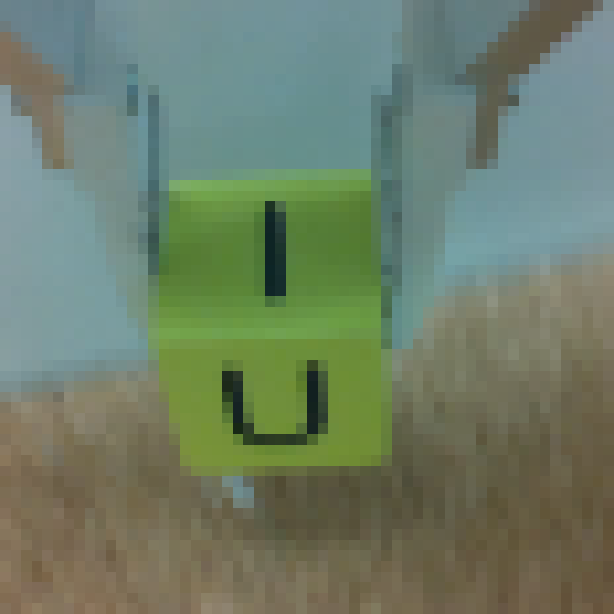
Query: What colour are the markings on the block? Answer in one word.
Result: Black
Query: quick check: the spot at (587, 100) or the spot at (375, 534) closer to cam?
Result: The closer one is the spot at (375, 534).
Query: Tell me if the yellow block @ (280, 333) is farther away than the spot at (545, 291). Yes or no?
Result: No
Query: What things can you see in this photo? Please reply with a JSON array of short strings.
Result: ["green block with black markings", "gripper fingers", "pale blue surface", "brown fuzzy-looking surface"]
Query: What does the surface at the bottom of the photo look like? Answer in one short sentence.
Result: It is a brown, streaky surface that looks a bit like carpet or fur.
